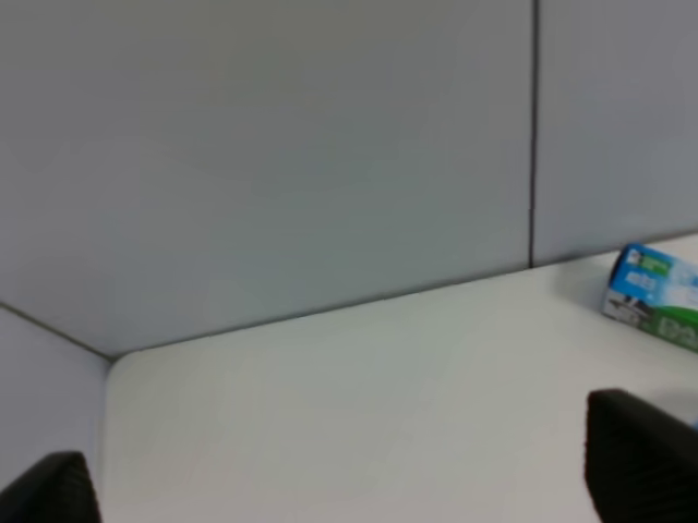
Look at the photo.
<question>Given 10 inches, is the point at 654,295 nearer the camera than that?</question>
<answer>No</answer>
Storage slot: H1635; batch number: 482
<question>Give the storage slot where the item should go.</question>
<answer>H1635</answer>
<question>camera distance: the surface at 582,177 less than the surface at 317,44?</question>
<answer>No</answer>
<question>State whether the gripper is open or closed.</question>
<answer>The gripper is open.</answer>
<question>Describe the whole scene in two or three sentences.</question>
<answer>A mostly empty white surface is bordered by plain grey panels at the back and left. A small carton in blue, green and white lies near the right edge, partly cut off by the frame. Two dark gripper fingers show at the lower left and lower right.</answer>
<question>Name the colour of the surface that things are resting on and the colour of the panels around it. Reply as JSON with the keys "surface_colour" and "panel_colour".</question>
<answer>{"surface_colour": "white", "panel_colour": "grey"}</answer>
